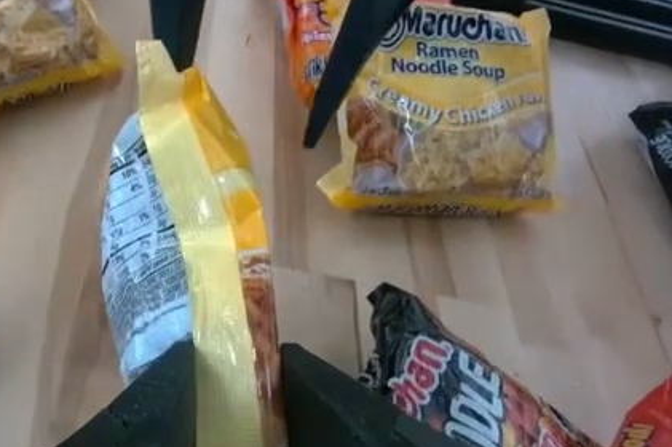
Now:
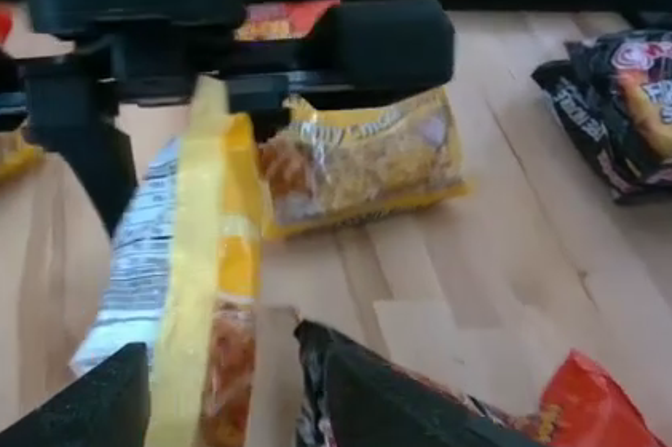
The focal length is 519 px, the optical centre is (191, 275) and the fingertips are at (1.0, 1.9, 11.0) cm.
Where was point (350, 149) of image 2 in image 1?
[445, 132]
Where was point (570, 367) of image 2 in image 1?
[670, 390]
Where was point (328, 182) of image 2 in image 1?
[415, 161]
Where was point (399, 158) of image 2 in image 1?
[493, 154]
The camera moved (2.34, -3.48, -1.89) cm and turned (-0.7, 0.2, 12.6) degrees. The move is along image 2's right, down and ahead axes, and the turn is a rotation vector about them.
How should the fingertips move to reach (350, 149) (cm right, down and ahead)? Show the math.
In image 1: (445, 132)
Lens distortion: small
Without the rotation = (445, 132) rotated by (0.7, -0.2, -12.6) degrees = (406, 73)
Disparity in y = 73 - 149 = -76 px
Pixels from centre = 73 - 275 = -202 px
Depth = (focal length * move down - pixels from centre * move ahead) / disparity = (519 * (-3.48) - (-202) * (-1.89)) / (-76) = (-1806.12 - 381.78) / (-76) = -2187.9 / (-76) = 28.8 cm
Right of the camera = (x - centre x) * depth / focal length = (350 - 191) * 28.8 / 519 = 8.8 cm
Down from the camera = (y - centre y) * depth / focal length = (149 - 275) * 28.8 / 519 = -7.0 cm
Offset = (right, down, depth) - fingertips = (8.8, -7.0, 28.8) - (1.0, 1.9, 11.0) = (7.8, -8.9, 17.8) cm
Is that point where the fingertips would close? no
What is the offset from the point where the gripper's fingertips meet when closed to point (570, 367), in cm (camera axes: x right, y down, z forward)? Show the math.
In image 1: (670, 390)
Lens distortion: small
Without the rotation = (670, 390) rotated by (0.7, -0.2, -12.6) degrees = (679, 277)
Disparity in x = 679 - 570 = 109 px
Pixels from centre = 679 - 191 = 488 px
Depth = (focal length * move right - pixels from centre * move ahead) / disparity = (519 * 2.34 - 488 * (-1.89)) / 109 = (1214.46 - (-922.32)) / 109 = 2136.78 / 109 = 19.6 cm
Right of the camera ~ 14.6 cm
Down from the camera ~ 3.5 cm
Offset = (right, down, depth) - fingertips = (14.6, 3.5, 19.6) - (1.0, 1.9, 11.0) = (13.6, 1.6, 8.6) cm
Is that point where the fingertips would close? no
